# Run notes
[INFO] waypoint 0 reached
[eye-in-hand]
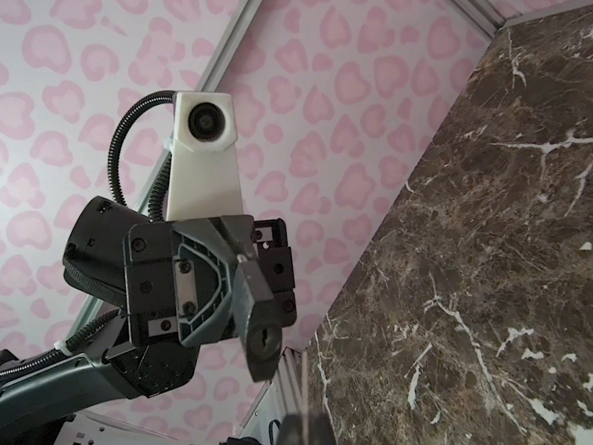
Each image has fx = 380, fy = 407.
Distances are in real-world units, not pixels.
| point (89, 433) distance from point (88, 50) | 534 millimeters |
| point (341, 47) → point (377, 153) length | 198 millimeters |
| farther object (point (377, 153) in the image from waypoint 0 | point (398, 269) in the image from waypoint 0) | point (377, 153) in the image from waypoint 0 |
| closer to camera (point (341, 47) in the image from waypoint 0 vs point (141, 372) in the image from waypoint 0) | point (141, 372) in the image from waypoint 0 |
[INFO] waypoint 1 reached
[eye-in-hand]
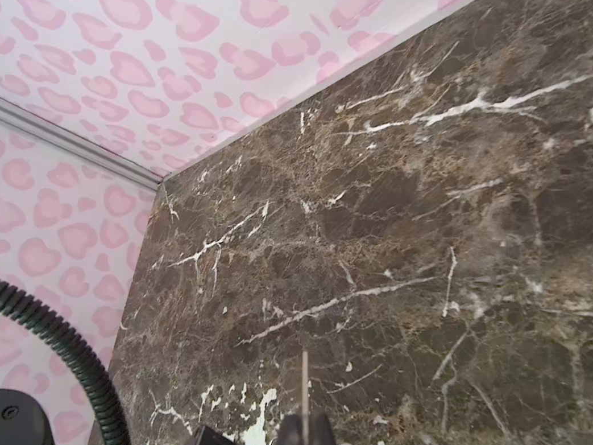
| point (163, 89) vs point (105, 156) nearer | point (163, 89) |
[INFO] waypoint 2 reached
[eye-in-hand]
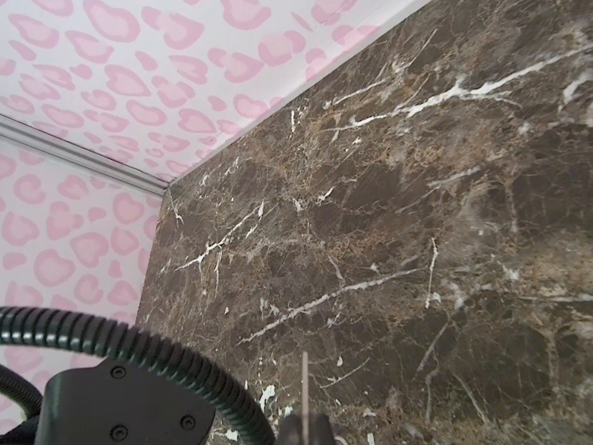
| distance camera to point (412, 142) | 371 millimeters |
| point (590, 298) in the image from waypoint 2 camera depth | 229 millimeters |
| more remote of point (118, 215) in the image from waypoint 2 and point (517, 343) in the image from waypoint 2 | point (118, 215) in the image from waypoint 2 |
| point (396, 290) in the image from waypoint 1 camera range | 349 millimeters |
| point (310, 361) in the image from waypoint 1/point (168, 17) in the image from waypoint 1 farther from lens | point (168, 17) in the image from waypoint 1 |
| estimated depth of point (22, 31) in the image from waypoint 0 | 605 millimeters |
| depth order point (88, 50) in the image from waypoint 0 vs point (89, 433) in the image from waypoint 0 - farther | point (88, 50) in the image from waypoint 0 |
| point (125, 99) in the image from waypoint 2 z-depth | 685 millimeters |
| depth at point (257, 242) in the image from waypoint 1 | 532 millimeters |
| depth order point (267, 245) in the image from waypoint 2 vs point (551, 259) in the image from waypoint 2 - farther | point (267, 245) in the image from waypoint 2 |
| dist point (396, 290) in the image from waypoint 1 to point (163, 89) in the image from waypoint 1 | 519 millimeters |
